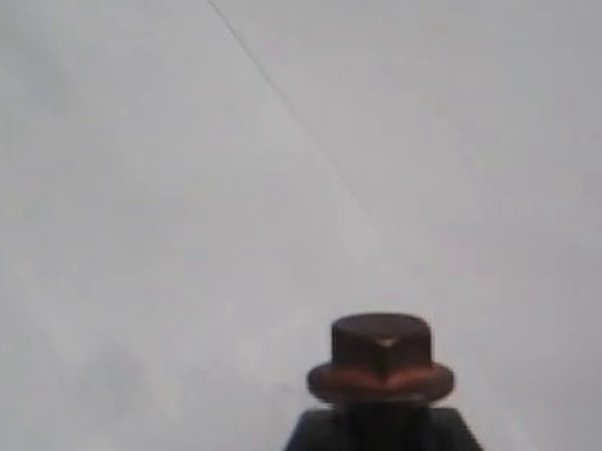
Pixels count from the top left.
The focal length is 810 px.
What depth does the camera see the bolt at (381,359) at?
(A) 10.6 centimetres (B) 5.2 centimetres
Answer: A
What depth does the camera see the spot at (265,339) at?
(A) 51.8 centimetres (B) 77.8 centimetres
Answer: A
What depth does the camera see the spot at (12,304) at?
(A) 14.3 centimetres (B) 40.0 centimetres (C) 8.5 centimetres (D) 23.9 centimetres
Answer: B
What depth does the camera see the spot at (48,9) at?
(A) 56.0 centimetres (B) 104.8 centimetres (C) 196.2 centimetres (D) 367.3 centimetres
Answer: A
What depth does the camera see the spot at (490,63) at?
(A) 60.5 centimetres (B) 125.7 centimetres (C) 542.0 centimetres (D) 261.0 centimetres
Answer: A
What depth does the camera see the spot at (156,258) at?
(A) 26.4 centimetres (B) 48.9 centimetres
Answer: B
